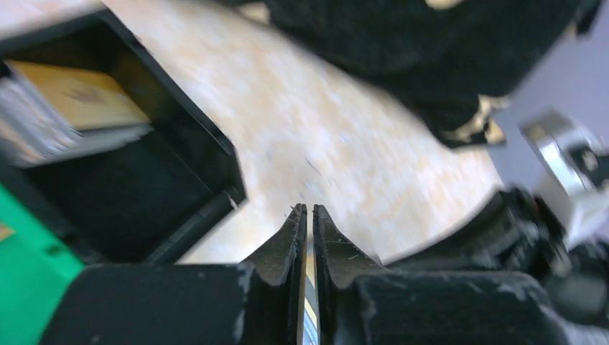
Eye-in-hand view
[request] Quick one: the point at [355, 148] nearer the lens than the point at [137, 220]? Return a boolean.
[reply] False
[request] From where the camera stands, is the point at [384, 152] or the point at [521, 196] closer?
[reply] The point at [521, 196].
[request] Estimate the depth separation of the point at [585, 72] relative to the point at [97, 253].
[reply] Approximately 302 millimetres.
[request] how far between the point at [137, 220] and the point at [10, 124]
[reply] Approximately 107 millimetres.
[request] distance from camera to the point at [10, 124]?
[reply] Approximately 187 millimetres.
